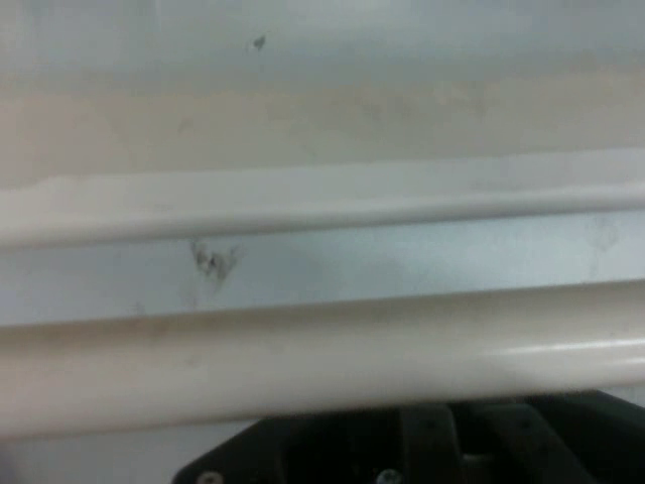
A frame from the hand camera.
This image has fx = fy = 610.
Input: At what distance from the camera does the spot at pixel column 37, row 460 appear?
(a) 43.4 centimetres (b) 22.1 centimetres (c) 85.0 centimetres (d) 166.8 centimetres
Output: b
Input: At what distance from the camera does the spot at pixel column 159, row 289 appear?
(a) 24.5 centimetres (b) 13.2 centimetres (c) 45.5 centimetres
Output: a
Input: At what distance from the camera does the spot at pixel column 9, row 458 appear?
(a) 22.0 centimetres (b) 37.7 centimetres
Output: a
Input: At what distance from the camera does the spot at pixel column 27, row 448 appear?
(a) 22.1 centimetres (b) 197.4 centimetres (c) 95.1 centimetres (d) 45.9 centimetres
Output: a
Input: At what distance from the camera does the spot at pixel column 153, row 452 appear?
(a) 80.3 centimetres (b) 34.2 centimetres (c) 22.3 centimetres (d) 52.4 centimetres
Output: c
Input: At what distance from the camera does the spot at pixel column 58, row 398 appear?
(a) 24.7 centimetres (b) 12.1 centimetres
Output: b
